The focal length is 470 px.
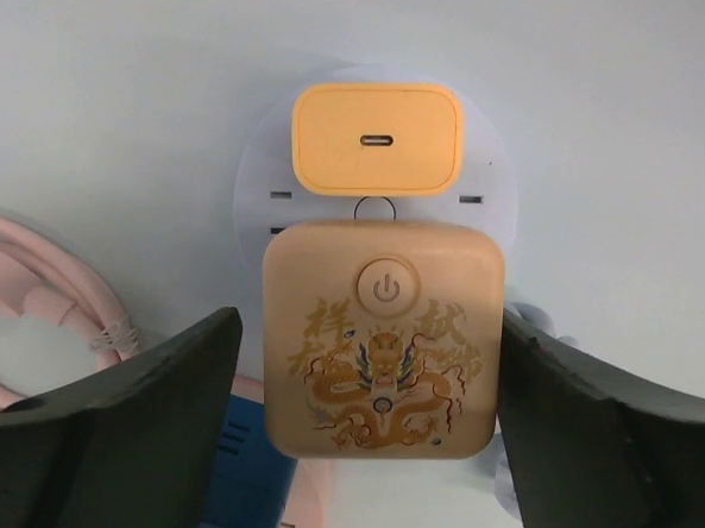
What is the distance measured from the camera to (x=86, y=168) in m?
0.185

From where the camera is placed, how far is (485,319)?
0.344 ft

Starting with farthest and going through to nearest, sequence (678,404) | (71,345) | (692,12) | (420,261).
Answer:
(71,345) → (692,12) → (420,261) → (678,404)

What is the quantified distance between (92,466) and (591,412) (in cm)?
8.1

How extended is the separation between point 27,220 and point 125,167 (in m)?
0.048

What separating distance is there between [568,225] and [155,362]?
0.511ft

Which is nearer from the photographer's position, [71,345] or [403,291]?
[403,291]

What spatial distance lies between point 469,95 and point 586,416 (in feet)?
0.418

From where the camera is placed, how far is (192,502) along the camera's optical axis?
11.1 centimetres

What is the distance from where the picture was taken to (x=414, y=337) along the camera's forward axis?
105mm

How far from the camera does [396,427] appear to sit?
0.108 metres

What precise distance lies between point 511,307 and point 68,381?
195mm

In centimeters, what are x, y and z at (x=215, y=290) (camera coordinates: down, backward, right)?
(1.1, -19.4, -5.7)

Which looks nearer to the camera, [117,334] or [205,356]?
[205,356]

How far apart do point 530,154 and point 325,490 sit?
0.515 feet

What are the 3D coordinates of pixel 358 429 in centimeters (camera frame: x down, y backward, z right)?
(3.8, -10.8, 0.1)

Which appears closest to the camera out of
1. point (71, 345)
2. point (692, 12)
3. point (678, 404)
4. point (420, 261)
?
point (678, 404)

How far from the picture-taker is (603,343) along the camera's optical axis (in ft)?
0.631

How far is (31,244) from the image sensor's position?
0.181 meters

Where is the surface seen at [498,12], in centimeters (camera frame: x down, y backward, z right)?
(-9.1, -16.6, 5.3)

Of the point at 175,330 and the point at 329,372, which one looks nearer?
the point at 329,372

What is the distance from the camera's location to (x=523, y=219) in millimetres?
182

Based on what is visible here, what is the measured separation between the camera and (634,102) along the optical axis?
0.171 m
